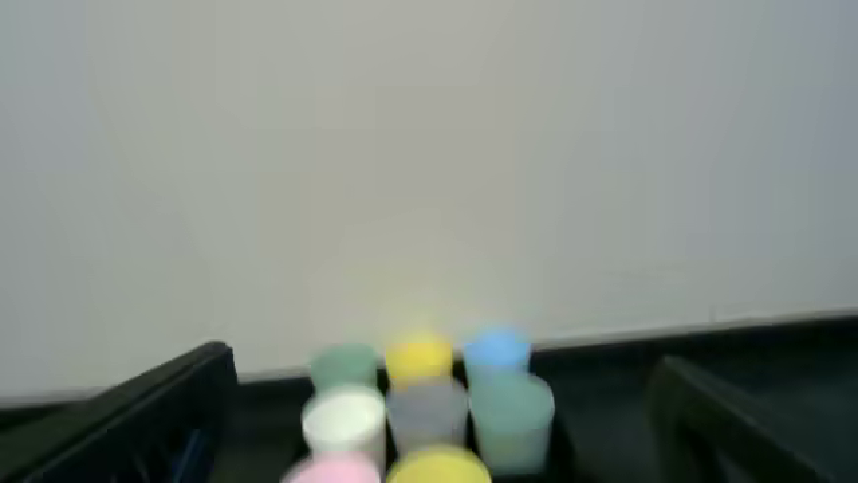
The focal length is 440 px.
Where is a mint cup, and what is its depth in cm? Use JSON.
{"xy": [511, 395], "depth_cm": 42.7}
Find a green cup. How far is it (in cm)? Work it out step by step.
Position in the image: (343, 364)
Opposite edges: (309, 369), (376, 364)
Apparent size = sqrt((376 - 309)**2 + (369 - 364)**2) = 67 px
Real size ~ 7.9 cm
Distance = focal length * real size / apparent size = 440 * 7.9 / 67 = 51.9 cm
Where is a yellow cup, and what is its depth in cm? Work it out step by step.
Position in the image: (439, 463)
Opposite edges: (394, 464), (483, 464)
Apparent size = 483 - 394 = 89 px
Real size ~ 7.0 cm
Distance = focal length * real size / apparent size = 440 * 7.0 / 89 = 34.6 cm
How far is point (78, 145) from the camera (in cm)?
49.8
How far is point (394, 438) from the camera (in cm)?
39.5
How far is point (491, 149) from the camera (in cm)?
50.4
